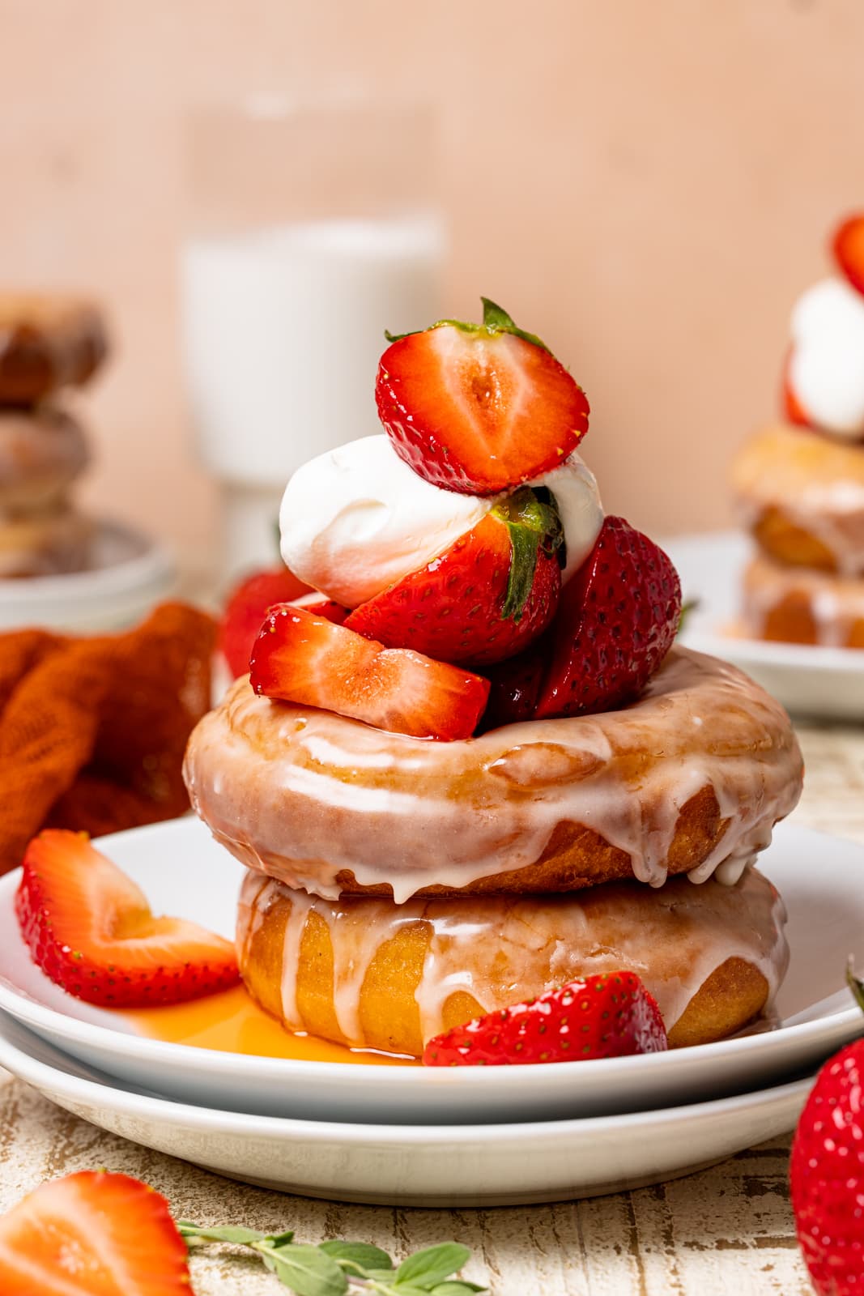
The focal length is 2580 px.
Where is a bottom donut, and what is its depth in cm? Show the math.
Position in the image: (505, 954)
Edge pixels: (241, 965), (785, 946)
Span in the image = √((785 − 241)² + (965 − 946)²) = 544 px
Actual span ≈ 7.6 cm
Depth = focal length × actual span / span in the image = 2580 × 7.6 / 544 = 36.0 cm
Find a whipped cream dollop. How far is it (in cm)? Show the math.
Position in the image: (399, 518)
Edge pixels: (280, 526), (602, 505)
Span in the image = √((602 − 280)² + (526 − 505)²) = 323 px
Actual span ≈ 4.6 cm
Depth = focal length × actual span / span in the image = 2580 × 4.6 / 323 = 36.7 cm
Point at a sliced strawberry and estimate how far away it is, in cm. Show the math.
Position in the image: (559, 1027)
Edge pixels: (423, 1053), (657, 1008)
Span in the image = √((657 − 423)² + (1053 − 1008)²) = 238 px
Actual span ≈ 3.1 cm
Depth = focal length × actual span / span in the image = 2580 × 3.1 / 238 = 33.6 cm
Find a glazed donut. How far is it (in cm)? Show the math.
Position in the image: (500, 794)
Edge pixels: (194, 809), (801, 778)
Span in the image = √((801 − 194)² + (809 − 778)²) = 608 px
Actual span ≈ 8.3 cm
Depth = focal length × actual span / span in the image = 2580 × 8.3 / 608 = 35.2 cm
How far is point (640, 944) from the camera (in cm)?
35.7
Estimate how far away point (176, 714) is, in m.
0.53
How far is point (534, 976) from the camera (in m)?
0.35
